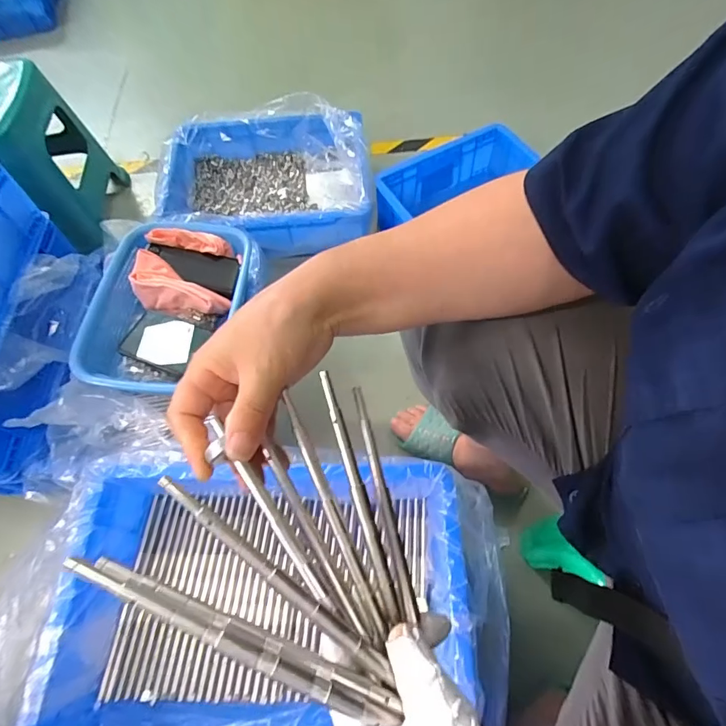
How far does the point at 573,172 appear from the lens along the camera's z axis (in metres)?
0.255

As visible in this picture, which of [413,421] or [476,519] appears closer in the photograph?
[476,519]

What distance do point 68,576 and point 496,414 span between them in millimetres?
461

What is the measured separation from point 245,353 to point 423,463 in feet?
0.973

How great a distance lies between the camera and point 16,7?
1310 millimetres

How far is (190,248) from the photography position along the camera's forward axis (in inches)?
27.74

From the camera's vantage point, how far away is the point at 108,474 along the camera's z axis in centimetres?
49.4

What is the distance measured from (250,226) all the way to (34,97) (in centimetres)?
43.8

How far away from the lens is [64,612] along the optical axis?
434 mm

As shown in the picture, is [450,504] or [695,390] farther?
[450,504]

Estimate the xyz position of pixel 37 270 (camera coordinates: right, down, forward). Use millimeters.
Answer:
(-475, -135, 637)

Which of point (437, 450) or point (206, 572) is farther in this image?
point (437, 450)

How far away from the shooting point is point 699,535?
19.5 centimetres

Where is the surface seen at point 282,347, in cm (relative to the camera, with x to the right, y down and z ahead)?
(-4.5, -0.9, 24.2)

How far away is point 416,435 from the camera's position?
0.678 m

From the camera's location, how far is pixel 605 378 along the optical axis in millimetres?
342

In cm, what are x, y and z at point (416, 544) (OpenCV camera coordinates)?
(6.6, 22.5, 53.9)

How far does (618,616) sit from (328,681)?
7.99 inches

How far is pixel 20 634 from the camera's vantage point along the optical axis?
1.490ft

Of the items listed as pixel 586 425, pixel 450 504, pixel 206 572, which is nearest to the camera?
pixel 586 425

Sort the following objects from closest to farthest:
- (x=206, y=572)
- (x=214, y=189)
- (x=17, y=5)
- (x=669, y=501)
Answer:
1. (x=669, y=501)
2. (x=206, y=572)
3. (x=214, y=189)
4. (x=17, y=5)

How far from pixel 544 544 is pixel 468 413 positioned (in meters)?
0.331

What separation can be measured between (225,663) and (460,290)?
1.594 ft
